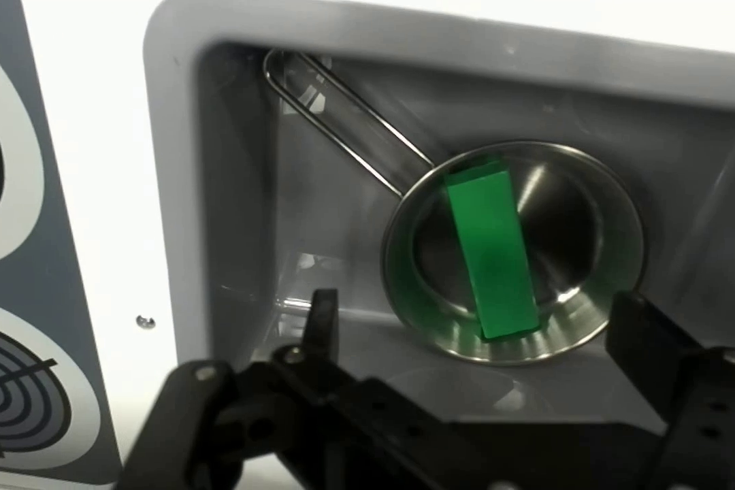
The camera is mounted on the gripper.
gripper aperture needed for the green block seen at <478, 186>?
3 centimetres

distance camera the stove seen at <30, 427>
25 centimetres

